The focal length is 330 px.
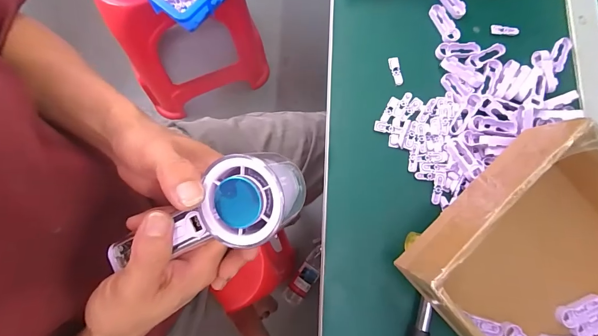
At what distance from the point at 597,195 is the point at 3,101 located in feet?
1.643

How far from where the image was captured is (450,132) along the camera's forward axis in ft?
1.182

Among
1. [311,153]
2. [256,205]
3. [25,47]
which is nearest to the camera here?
[256,205]

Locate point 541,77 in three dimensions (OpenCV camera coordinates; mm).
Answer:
(281, -105, 368)

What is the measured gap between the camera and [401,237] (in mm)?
352

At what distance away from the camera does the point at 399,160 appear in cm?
35.8

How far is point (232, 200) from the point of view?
206 mm

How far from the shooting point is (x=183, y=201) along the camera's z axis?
197 millimetres

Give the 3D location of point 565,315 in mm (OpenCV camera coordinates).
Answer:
(260, 143, 319)

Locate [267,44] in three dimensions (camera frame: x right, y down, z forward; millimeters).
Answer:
(-106, -433, 1127)

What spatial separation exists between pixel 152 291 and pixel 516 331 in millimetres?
325

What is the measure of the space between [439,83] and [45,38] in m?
0.410

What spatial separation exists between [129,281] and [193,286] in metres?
0.044

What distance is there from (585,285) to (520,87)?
22.1cm

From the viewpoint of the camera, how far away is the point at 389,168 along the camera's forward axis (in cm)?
36.0

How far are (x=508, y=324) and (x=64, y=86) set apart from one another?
0.461m

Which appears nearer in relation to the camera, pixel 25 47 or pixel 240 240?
pixel 240 240

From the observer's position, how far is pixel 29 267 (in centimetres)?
24.3

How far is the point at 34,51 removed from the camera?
299 millimetres

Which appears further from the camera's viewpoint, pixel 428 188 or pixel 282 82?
pixel 282 82

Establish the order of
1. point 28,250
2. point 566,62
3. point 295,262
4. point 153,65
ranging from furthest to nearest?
point 295,262
point 153,65
point 566,62
point 28,250

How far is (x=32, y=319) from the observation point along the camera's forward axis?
0.240m

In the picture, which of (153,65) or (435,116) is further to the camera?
(153,65)
